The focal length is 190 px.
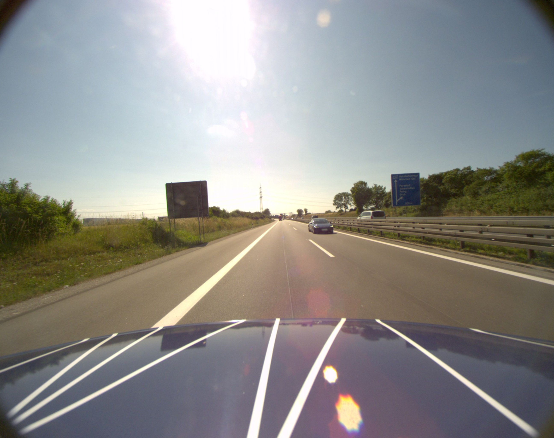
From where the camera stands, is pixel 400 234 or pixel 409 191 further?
pixel 409 191

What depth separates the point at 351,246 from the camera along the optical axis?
1040cm

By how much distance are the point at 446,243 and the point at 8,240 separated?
17.0 metres

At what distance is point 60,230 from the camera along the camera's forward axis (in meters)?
8.46

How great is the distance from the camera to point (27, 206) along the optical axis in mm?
7675

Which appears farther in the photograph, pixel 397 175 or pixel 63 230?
pixel 397 175

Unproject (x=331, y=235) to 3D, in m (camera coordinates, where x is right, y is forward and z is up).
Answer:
(4.53, 16.46, -1.23)

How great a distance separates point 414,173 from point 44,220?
4490 centimetres

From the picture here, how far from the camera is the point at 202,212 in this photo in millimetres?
16071

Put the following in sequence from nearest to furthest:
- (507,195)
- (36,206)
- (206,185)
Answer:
(36,206), (206,185), (507,195)

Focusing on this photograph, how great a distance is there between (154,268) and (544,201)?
31.9 meters

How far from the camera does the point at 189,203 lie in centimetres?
1619

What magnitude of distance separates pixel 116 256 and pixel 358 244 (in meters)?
12.3

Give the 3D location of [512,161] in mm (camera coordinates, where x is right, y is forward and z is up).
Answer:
(26402, 21912, 6750)

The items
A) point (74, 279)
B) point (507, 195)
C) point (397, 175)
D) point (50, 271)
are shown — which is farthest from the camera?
point (397, 175)

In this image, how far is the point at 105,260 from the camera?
8378mm

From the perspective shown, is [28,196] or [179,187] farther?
[179,187]

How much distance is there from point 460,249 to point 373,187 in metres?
60.7

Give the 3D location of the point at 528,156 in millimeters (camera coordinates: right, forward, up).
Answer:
(27546, 21434, 7082)

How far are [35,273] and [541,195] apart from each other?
117 feet

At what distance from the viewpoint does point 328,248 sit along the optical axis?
10083mm

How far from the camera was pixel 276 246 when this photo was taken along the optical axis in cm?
1145

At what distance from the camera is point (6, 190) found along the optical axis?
785cm
